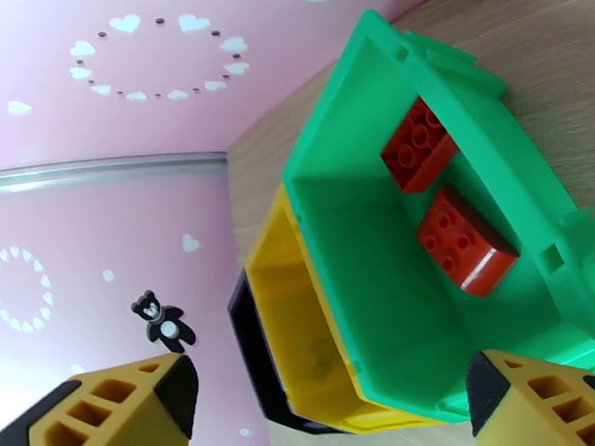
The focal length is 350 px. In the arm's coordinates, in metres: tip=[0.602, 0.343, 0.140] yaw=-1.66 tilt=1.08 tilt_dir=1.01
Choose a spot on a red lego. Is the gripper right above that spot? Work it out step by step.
Red lego: pixel (455, 234)
Going straight down, the gripper lands at: (532, 290)
Error right in the picture ≈ -0.043 m
Error up in the picture ≈ 0.027 m
Picture right, in the arm's axes = (cos(yaw), sin(yaw)) = (cos(-1.66), sin(-1.66)) = (-0.089, -0.996)
Picture up, in the arm's axes = (-sin(yaw), cos(yaw)) = (0.996, -0.089)
Move = error right × picture right + error up × picture up = -0.043 × (-0.089, -0.996) + 0.027 × (0.996, -0.089) = (0.031, 0.040) m
Target = tip + move = (0.602, 0.343) + (0.031, 0.040) = (0.633, 0.383) m
Length of the move = √(0.031² + 0.040²) = 0.051 m
Lined up (within 0.02 m)? 0.051 ≥ 0.02, so no
